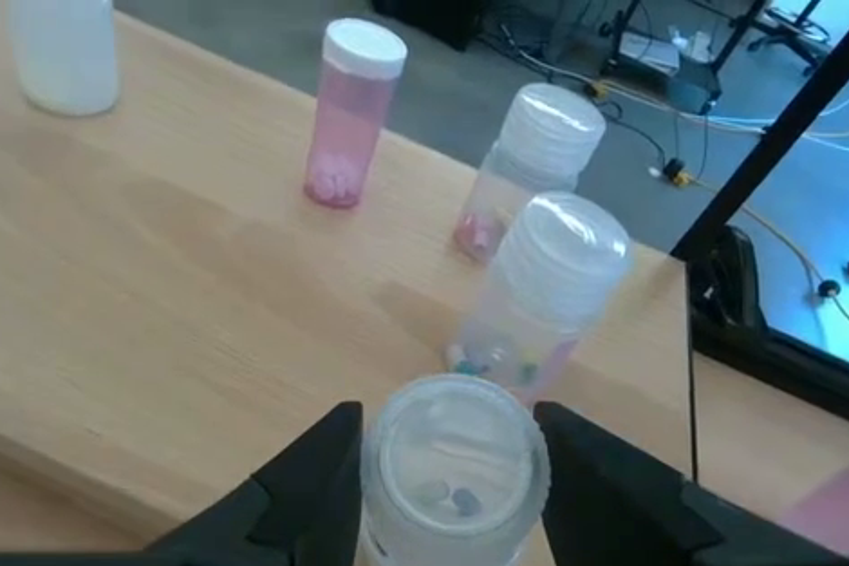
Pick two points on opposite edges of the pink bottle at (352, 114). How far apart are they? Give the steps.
Real size ~ 2.4 cm
Opposite edges: (316, 105), (383, 122)
Size in the image = sqrt((383 - 316)**2 + (122 - 105)**2) = 69 px
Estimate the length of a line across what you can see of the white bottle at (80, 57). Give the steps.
Real size ~ 3.6 cm
Opposite edges: (15, 57), (116, 57)
Size in the image = 116 - 15 = 101 px
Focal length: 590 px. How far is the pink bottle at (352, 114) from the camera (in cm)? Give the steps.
Distance from the camera = focal length * real size / size in the image = 590 * 2.4 / 69 = 20.5 cm
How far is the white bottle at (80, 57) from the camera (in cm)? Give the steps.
Distance from the camera = focal length * real size / size in the image = 590 * 3.6 / 101 = 21.0 cm
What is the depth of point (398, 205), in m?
0.238
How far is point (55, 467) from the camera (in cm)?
14.2
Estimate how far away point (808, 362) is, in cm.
29.4
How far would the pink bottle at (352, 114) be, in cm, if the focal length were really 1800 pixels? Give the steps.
Distance from the camera = focal length * real size / size in the image = 1800 * 2.4 / 69 = 62.6 cm
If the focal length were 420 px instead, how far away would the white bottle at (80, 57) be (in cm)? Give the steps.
Distance from the camera = focal length * real size / size in the image = 420 * 3.6 / 101 = 15.0 cm
